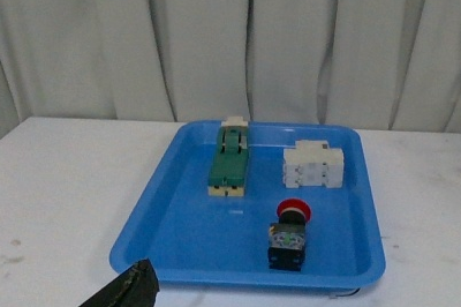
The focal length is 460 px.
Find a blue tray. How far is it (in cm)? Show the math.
Position in the image: (199, 238)
Edges: (139, 198), (375, 211)
Size in pixels = sqrt((375 - 139)^2 + (211 - 198)^2) = 236 px
Actual size ≈ 26.3 cm
Depth = focal length * actual size / size in pixels = 460 * 26.3 / 236 = 51.3 cm
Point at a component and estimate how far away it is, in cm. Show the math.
Position in the image: (312, 163)
Edges: (284, 163), (344, 163)
Size in pixels = 344 - 284 = 60 px
Actual size ≈ 7.5 cm
Depth = focal length * actual size / size in pixels = 460 * 7.5 / 60 = 57.5 cm
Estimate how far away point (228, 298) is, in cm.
43.6
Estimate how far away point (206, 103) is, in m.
0.721
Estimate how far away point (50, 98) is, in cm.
73.4
